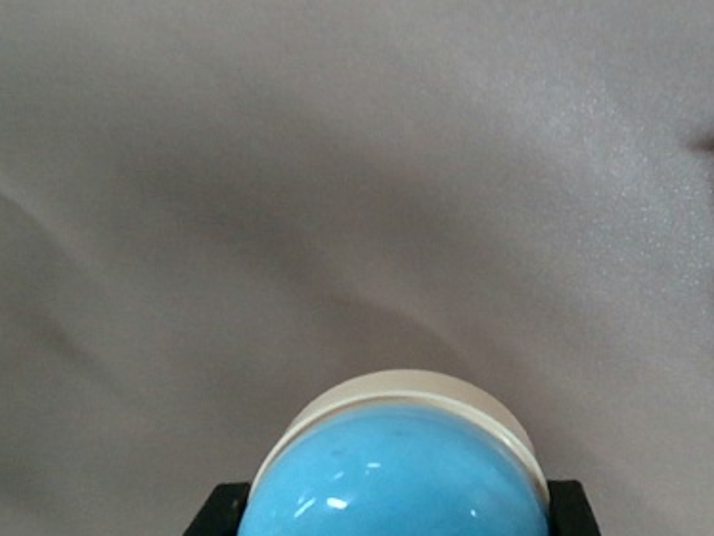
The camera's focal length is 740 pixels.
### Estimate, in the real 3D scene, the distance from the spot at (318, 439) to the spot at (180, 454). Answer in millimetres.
about 89 millimetres

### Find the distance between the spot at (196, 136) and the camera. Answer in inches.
about 7.7 inches

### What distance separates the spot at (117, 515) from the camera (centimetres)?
about 21.5 centimetres

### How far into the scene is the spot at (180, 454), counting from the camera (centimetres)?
about 20.9 centimetres

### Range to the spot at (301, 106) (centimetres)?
about 19.1 centimetres

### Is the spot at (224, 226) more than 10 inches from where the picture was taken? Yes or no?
no

